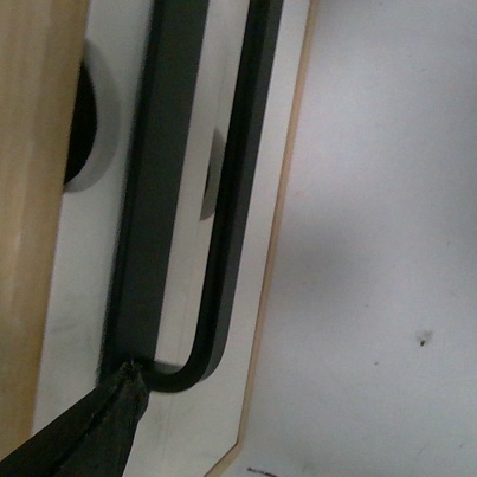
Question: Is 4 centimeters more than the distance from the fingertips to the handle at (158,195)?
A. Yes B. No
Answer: B.

